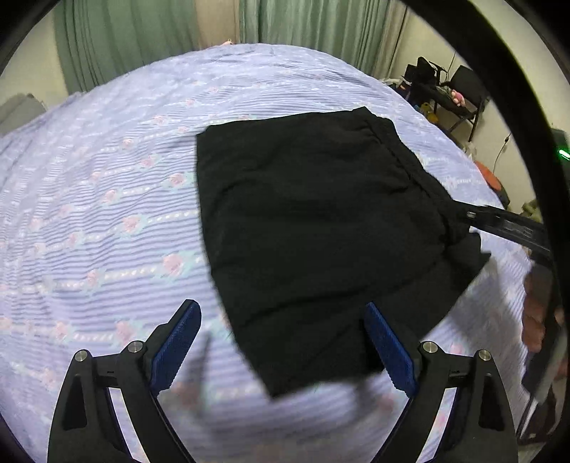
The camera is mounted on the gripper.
- Find a lilac floral bedspread and give the pixel.
- x=107, y=185
- How far is pixel x=422, y=177 from where the picture was taken?
- Approx. 243 millimetres
- what depth is pixel x=321, y=190 at
- Approx. 223 millimetres
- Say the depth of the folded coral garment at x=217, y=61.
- I'd need a view that shows the folded coral garment, and this one doesn't.
